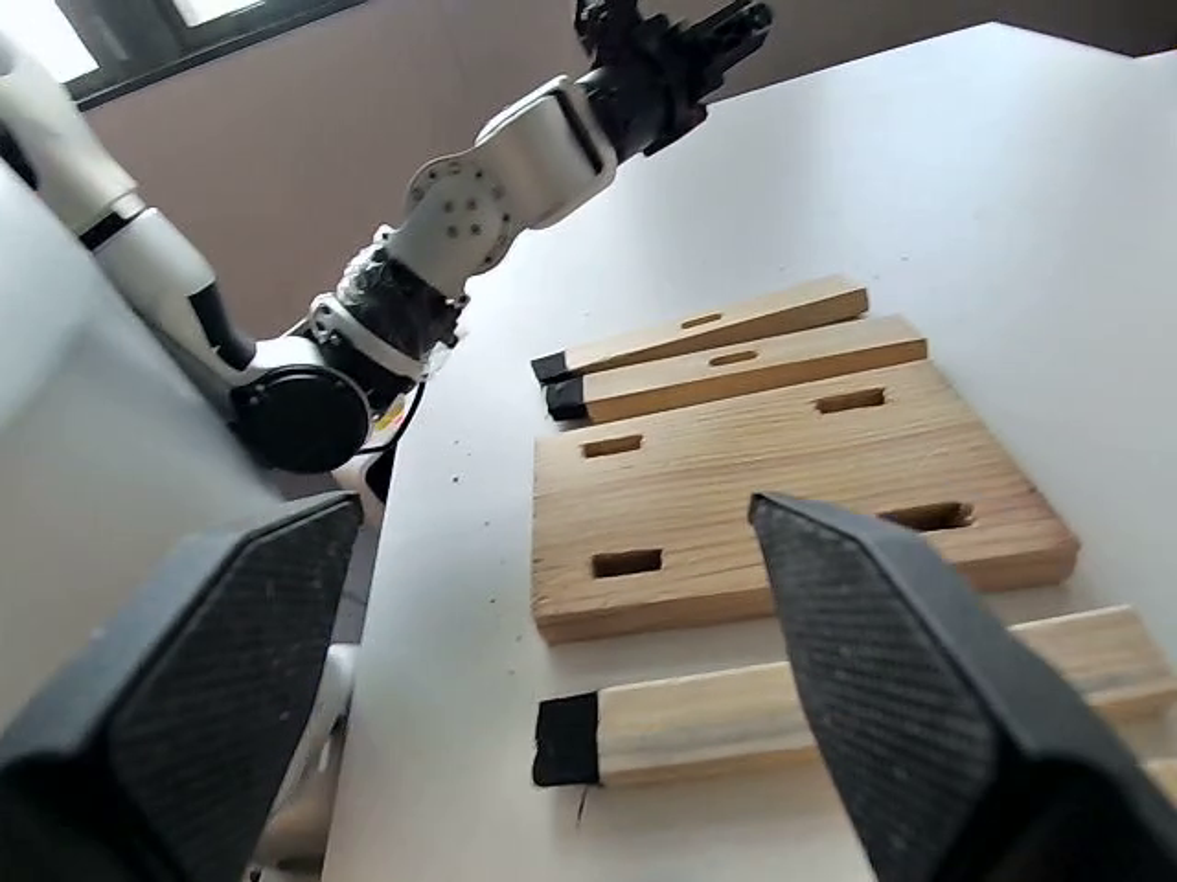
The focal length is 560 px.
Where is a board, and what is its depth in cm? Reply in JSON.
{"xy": [644, 542], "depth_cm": 28.5}
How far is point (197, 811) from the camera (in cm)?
6.0
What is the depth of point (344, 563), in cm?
9.5
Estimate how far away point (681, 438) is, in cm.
33.0
